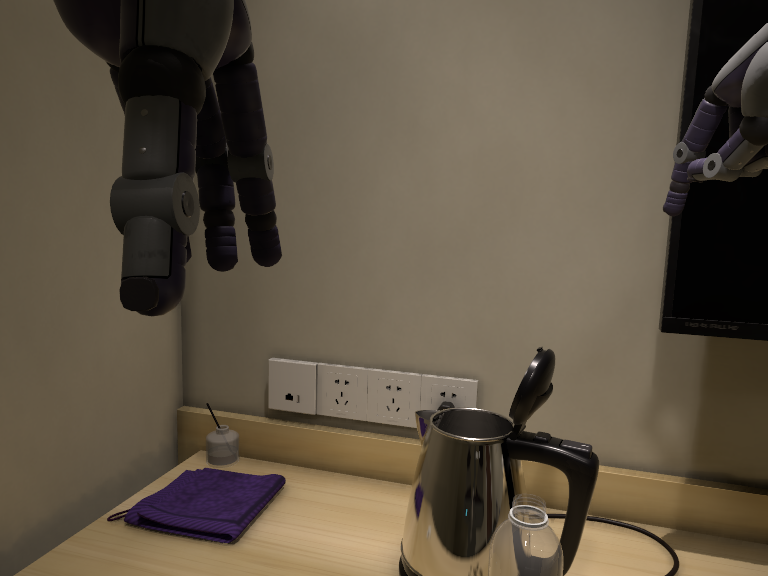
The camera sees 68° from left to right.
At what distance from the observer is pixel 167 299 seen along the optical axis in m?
0.158

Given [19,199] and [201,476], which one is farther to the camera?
[201,476]

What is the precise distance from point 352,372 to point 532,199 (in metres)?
0.383

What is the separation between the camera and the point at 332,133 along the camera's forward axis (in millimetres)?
871

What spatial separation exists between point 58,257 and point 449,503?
1.895 feet

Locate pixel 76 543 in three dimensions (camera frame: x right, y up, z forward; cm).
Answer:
(-38.6, -32.0, 70.7)

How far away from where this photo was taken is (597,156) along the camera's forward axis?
769 mm

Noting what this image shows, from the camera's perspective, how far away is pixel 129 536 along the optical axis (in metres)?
0.725

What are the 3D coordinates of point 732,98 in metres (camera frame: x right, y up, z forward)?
(0.258, 0.140, 0.417)

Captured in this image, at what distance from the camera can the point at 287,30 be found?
87.1cm

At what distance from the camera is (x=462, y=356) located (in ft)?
2.811

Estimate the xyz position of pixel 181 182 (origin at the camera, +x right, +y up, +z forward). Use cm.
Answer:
(-5.9, 3.0, 16.3)

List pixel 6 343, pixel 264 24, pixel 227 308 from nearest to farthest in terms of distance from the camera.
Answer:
pixel 6 343, pixel 264 24, pixel 227 308

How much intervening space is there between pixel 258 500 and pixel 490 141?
0.604m

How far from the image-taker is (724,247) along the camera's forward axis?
63.8cm

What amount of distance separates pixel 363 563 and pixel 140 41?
662 millimetres

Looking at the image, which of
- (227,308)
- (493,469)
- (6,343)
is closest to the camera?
(493,469)

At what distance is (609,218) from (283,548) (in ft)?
2.005

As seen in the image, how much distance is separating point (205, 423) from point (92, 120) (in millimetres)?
516

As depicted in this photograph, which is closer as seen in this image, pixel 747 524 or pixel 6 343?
pixel 6 343

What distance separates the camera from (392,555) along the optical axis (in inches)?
27.61

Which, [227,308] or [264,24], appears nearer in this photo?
[264,24]

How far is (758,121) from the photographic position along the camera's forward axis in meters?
0.379
